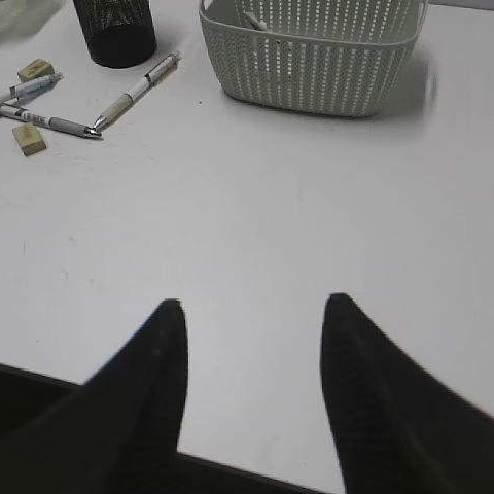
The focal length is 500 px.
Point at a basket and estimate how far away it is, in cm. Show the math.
Position in the image: (330, 57)
Opposite edges: (210, 58), (408, 58)
Apparent size = 408 − 210 = 198 px
True size ≈ 18.5 cm
Distance from the camera = focal length × true size / apparent size = 500 × 18.5 / 198 = 46.7 cm
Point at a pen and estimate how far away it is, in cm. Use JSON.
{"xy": [168, 64], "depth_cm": 56.0}
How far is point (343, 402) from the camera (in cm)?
9.9
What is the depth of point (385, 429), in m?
0.07
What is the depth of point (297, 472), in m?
0.31
